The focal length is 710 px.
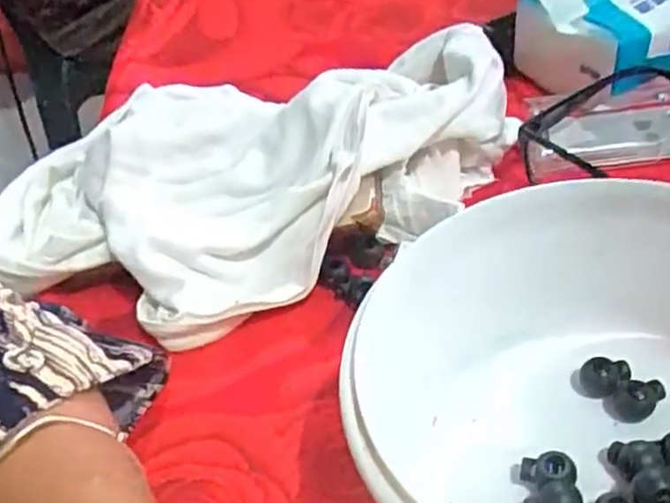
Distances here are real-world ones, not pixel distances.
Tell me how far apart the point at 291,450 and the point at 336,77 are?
0.199 m

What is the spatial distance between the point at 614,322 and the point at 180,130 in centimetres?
24.8

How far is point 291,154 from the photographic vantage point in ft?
1.209

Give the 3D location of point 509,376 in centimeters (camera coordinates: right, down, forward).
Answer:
(7.5, 5.4, 29.4)

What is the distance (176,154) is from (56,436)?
0.190 metres

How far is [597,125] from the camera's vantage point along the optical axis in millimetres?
410

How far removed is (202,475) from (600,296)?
6.88 inches

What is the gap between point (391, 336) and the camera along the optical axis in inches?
10.69

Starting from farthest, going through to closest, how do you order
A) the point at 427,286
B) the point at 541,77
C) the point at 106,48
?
1. the point at 106,48
2. the point at 541,77
3. the point at 427,286

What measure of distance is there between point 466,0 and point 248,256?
38.9 cm

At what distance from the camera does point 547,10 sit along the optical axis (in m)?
0.449

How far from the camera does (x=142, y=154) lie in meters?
0.391

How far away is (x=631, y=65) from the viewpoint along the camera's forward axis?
0.412m

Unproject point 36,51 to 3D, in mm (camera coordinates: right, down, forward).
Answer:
(-401, -268, 1067)

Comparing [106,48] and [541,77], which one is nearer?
[541,77]

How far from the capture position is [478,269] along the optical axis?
0.887ft

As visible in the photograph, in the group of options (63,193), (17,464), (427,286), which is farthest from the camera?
(63,193)

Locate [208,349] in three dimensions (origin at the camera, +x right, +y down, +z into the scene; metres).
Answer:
(-0.056, 0.045, 0.326)

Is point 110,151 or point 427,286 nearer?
point 427,286

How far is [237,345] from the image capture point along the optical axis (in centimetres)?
32.7

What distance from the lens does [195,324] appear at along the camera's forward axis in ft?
1.052

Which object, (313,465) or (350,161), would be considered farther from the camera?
(350,161)

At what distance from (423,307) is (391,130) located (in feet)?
0.436
